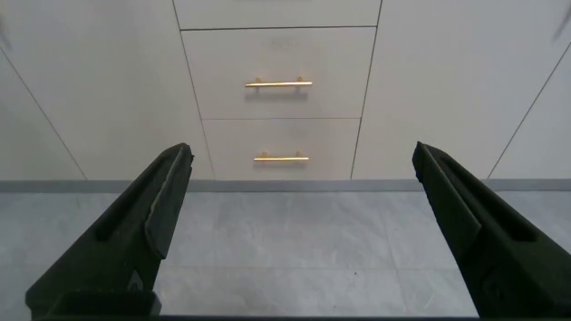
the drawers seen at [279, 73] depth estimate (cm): 70.5
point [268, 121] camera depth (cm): 80.0
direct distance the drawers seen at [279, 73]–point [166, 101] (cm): 30.4
